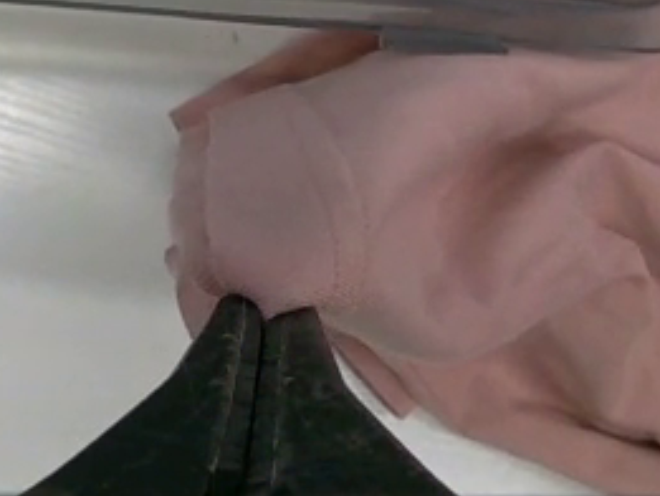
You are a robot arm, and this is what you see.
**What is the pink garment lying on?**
It is lying on a white surface.

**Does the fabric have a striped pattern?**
No, it's plain.

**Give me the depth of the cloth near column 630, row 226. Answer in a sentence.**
Its depth is about 347 mm.

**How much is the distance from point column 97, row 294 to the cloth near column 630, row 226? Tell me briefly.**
184 mm

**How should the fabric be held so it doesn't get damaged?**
Grip it gently by a seam or edge and lift slowly so it doesn't snag or stretch.

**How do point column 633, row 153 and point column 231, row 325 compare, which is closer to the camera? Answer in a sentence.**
Point column 231, row 325 is closer.

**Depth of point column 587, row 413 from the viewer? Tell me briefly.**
Roughly 355 mm.

